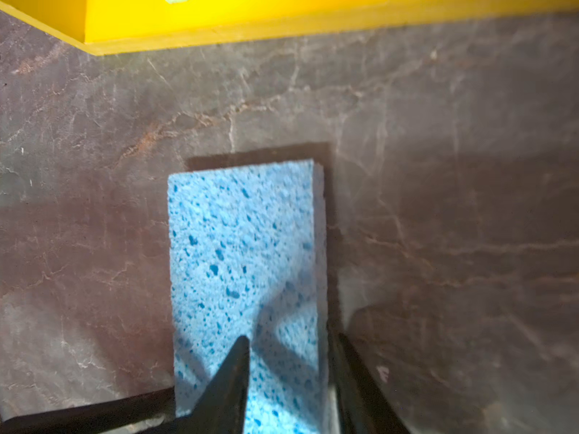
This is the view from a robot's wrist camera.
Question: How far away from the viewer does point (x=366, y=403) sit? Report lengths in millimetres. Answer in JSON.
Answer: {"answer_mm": 64}

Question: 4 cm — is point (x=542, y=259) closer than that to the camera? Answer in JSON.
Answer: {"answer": false}

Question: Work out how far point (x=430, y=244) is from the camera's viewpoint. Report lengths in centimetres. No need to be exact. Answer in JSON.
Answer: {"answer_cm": 9}

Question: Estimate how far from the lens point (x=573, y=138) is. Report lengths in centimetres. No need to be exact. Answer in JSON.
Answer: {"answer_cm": 7}

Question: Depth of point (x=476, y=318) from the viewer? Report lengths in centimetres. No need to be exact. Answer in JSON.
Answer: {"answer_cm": 8}

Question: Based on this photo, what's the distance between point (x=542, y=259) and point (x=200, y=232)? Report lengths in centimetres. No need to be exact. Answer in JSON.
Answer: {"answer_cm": 12}

